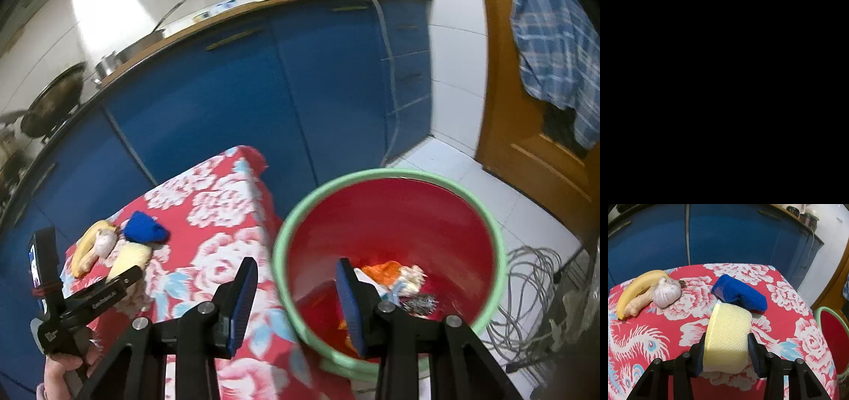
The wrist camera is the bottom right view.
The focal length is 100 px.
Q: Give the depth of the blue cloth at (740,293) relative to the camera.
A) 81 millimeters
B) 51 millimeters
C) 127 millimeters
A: C
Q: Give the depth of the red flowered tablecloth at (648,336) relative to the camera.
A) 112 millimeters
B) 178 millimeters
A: A
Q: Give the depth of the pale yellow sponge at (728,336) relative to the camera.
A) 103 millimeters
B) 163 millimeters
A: A
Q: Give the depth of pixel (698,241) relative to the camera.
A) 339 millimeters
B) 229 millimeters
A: A
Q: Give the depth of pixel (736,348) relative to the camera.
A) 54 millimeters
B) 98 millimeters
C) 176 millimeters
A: B
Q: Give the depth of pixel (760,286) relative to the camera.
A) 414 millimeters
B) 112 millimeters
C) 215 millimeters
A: C
